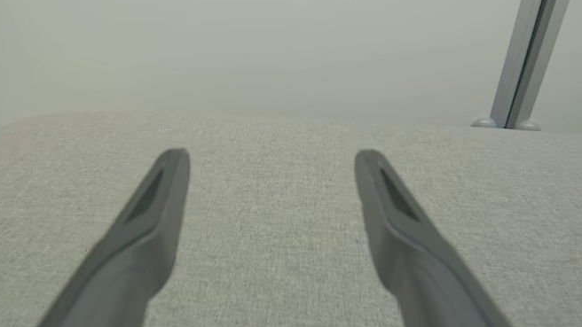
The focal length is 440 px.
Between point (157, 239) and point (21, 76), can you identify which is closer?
point (157, 239)

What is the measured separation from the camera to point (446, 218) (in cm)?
29.2

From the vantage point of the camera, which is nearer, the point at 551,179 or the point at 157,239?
the point at 157,239

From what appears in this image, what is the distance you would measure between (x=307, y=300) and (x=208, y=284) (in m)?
0.055

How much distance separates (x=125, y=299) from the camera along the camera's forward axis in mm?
69

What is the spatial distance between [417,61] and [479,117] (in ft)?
0.489

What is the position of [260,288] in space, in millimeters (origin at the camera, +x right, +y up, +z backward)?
(-17, -68, -242)

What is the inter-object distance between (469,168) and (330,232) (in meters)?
0.141

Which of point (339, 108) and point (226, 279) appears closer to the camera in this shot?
point (226, 279)

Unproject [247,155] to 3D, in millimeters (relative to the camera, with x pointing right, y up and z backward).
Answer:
(-36, 8, -366)

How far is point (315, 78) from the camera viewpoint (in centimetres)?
72.2

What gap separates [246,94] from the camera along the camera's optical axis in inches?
29.64

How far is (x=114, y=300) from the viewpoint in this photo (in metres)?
0.067

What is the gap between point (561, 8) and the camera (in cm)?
62.7

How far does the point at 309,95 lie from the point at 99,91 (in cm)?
38.4

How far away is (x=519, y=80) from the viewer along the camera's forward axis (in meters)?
0.704

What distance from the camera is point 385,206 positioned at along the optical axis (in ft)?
0.285

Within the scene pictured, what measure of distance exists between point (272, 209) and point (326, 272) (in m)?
0.066

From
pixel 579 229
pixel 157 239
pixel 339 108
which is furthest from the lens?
pixel 339 108

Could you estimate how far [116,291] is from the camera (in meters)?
0.068

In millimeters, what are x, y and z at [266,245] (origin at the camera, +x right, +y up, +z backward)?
(-15, -49, -271)

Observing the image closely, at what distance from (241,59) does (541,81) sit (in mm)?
489

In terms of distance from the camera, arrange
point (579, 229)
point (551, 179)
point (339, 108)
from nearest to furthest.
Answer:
point (579, 229) < point (551, 179) < point (339, 108)
